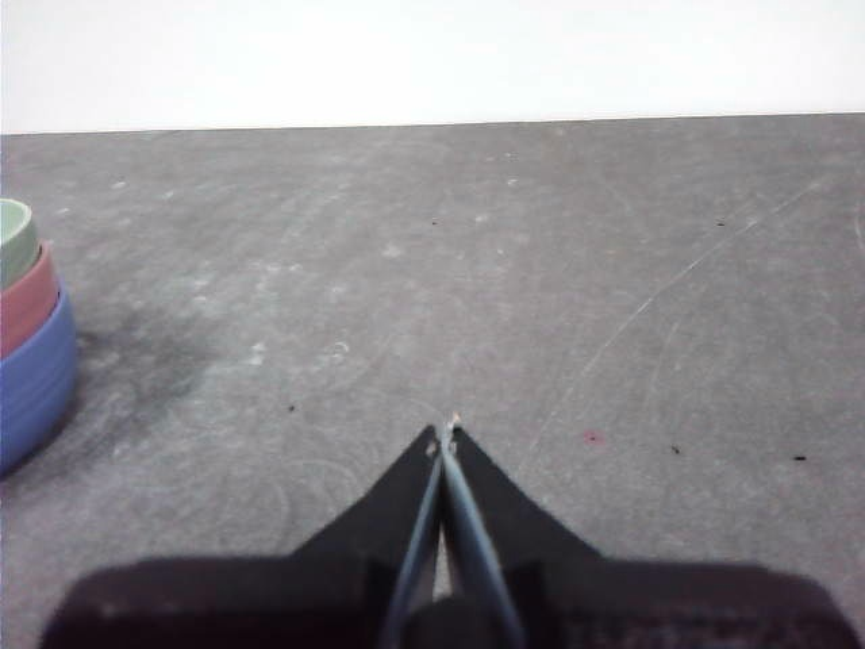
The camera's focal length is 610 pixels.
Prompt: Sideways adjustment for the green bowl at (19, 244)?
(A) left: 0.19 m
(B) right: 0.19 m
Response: (A)

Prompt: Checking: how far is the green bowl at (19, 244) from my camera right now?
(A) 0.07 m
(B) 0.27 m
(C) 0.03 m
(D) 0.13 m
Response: (B)

